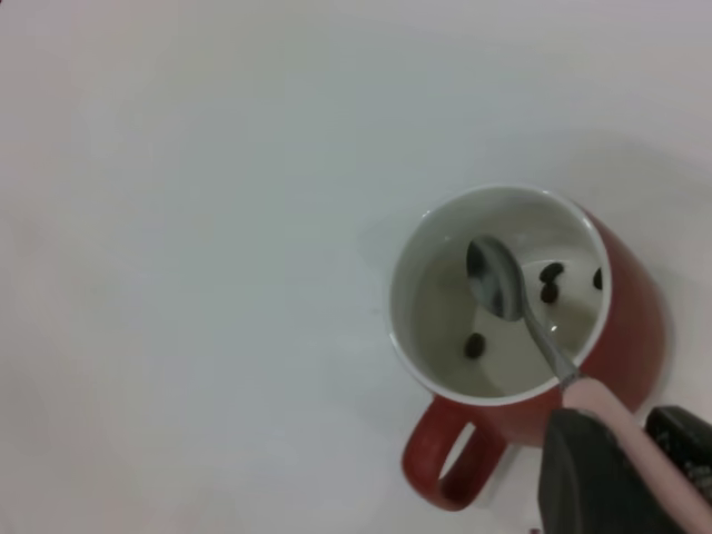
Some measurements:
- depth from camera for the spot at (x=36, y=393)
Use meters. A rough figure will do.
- 0.46 m
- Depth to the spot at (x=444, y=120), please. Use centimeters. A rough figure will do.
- 36 cm
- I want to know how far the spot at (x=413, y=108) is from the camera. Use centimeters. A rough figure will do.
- 37 cm
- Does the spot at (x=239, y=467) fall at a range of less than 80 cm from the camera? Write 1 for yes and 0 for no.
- 1
